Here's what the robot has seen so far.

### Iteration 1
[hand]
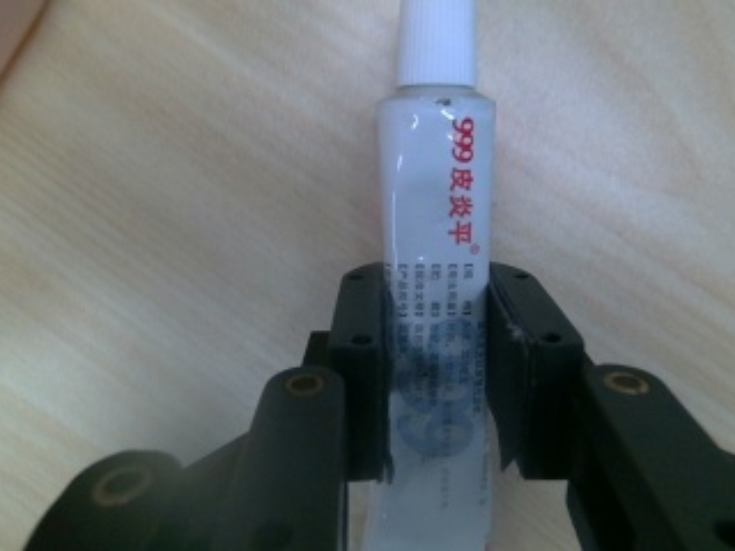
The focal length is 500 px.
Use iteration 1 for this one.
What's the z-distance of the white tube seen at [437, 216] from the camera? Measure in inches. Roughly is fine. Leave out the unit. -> 3

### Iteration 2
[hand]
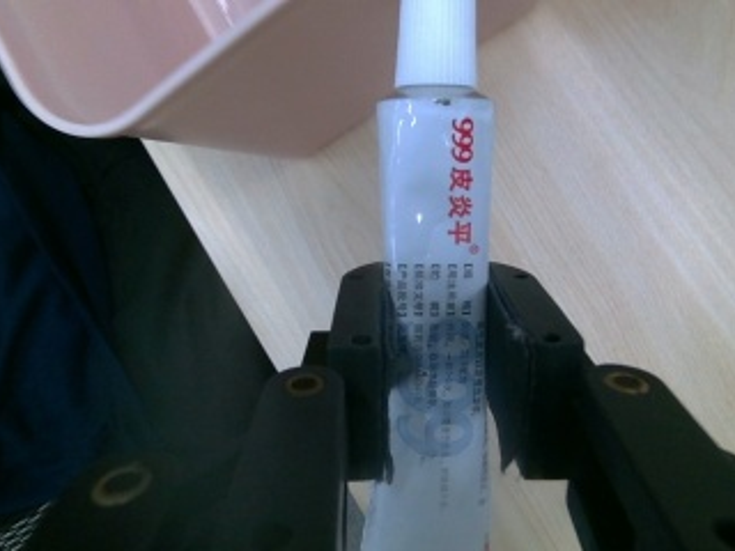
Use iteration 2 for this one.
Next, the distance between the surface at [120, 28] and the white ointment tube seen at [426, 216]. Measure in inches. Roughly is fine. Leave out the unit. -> 6
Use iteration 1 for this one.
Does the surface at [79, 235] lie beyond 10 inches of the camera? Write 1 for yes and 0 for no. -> 0
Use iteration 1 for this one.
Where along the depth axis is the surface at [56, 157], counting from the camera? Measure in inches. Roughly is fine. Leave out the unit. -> 4
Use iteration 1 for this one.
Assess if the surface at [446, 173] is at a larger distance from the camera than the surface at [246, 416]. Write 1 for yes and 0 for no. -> 0
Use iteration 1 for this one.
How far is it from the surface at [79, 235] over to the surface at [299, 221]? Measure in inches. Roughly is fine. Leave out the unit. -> 2
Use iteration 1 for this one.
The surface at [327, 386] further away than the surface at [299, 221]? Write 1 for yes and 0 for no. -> 0
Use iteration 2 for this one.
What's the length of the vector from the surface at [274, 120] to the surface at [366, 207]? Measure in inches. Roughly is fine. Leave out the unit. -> 3
